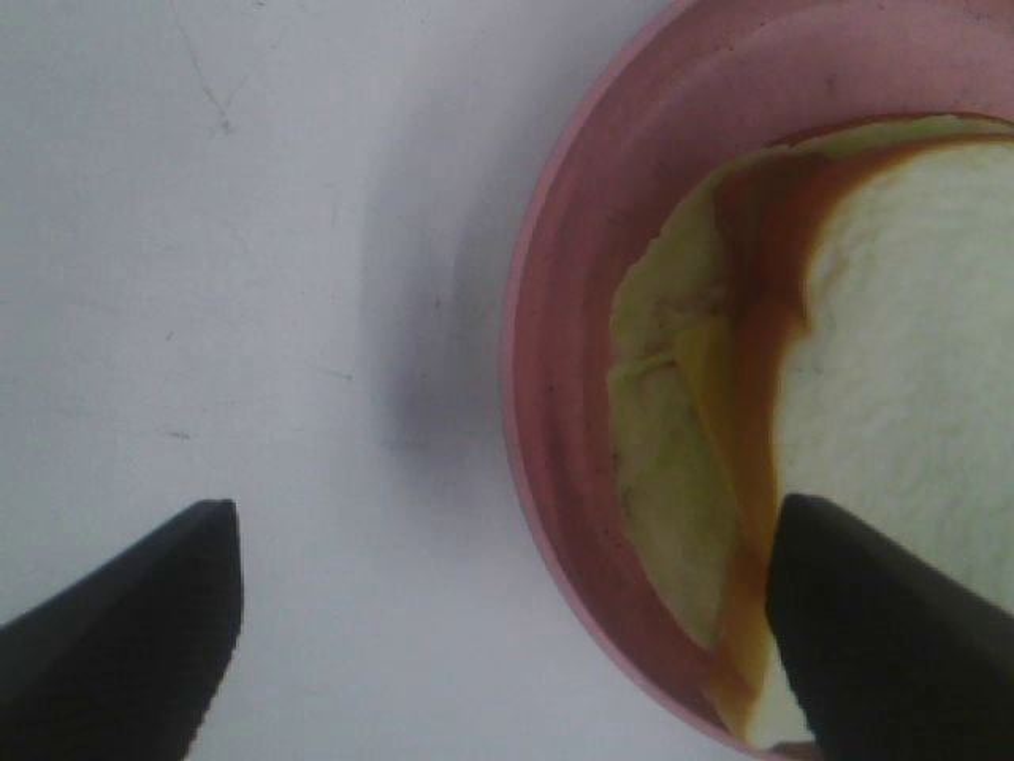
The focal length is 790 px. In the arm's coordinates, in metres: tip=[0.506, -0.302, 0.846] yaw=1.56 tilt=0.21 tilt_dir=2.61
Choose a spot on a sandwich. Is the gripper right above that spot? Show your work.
Sandwich: pixel (903, 413)
Where the gripper would land: (460, 400)
Gap right in the picture ≈ 0.096 m
Gap up in the picture ≈ 0.007 m
Picture right, in the arm's axes = (cos(yaw), sin(yaw)) = (cos(1.56), sin(1.56)) = (0.011, 1.000)
Picture up, in the arm's axes = (-sin(yaw), cos(yaw)) = (-1.000, 0.011)
Move = gap right × picture right + gap up × picture up = 0.096 × (0.011, 1.000) + 0.007 × (-1.000, 0.011) = (-0.006, 0.096) m
Target = tip + move = (0.506, -0.302) + (-0.006, 0.096) = (0.500, -0.206) m
Length of the move = √((-0.006)² + 0.096²) = 0.096 m
Lined up (within 0.02 m)? 0.096 ≥ 0.02, so no
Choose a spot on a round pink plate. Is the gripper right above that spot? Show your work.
Round pink plate: pixel (555, 286)
Where the gripper would land: (460, 400)
Gap right in the picture ≈ 0.024 m
Gap up in the picture ≈ 0.031 m
Picture right, in the arm's axes = (cos(yaw), sin(yaw)) = (cos(1.56), sin(1.56)) = (0.011, 1.000)
Picture up, in the arm's axes = (-sin(yaw), cos(yaw)) = (-1.000, 0.011)
Move = gap right × picture right + gap up × picture up = 0.024 × (0.011, 1.000) + 0.031 × (-1.000, 0.011) = (-0.031, 0.024) m
Target = tip + move = (0.506, -0.302) + (-0.031, 0.024) = (0.475, -0.278) m
Length of the move = √((-0.031)² + 0.024²) = 0.039 m
Lined up (within 0.02 m)? 0.039 ≥ 0.02, so no
